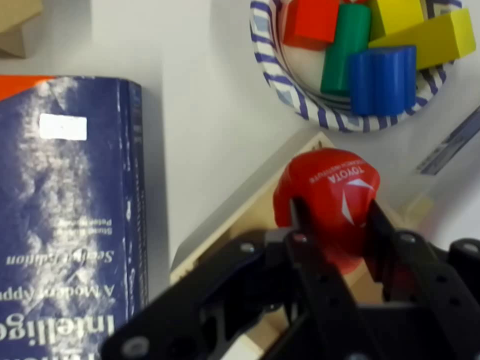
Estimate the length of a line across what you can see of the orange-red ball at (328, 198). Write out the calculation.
Actual size ≈ 4.2 cm
Opposite edges: (286, 167), (363, 224)
Apparent size = √((363 - 286)² + (224 - 167)²) = 96 px
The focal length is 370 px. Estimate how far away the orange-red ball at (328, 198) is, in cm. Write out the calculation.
Depth = focal length · actual size / apparent size = 370 · 4.2 / 96 = 16.2 cm
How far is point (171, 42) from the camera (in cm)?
26.1
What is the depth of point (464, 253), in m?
0.118
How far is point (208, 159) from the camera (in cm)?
27.6
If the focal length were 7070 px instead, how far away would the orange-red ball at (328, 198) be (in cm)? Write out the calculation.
Depth = focal length · actual size / apparent size = 7070 · 4.2 / 96 = 309.3 cm
